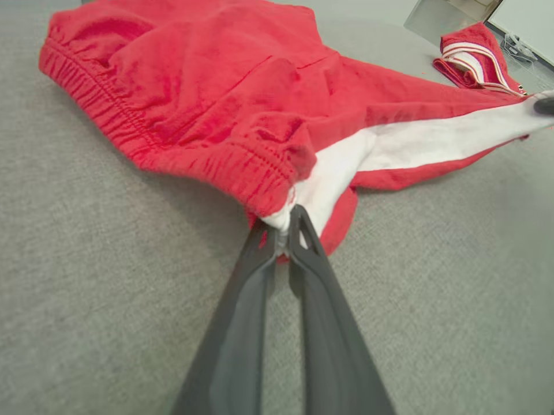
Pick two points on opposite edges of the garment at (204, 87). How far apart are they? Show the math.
Actual span ≈ 26.8 cm
Opposite edges: (48, 29), (437, 175)
Span in pixels = sqrt((437 - 48)^2 + (175 - 29)^2) = 415 px
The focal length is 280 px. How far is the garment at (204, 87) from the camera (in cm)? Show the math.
Distance = focal length * actual span / span in pixels = 280 * 26.8 / 415 = 18.1 cm
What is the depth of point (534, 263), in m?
0.221
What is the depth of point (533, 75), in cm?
245.2
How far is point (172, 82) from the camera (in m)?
0.161
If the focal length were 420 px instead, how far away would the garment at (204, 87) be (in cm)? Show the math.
Distance = focal length * actual span / span in pixels = 420 * 26.8 / 415 = 27.1 cm
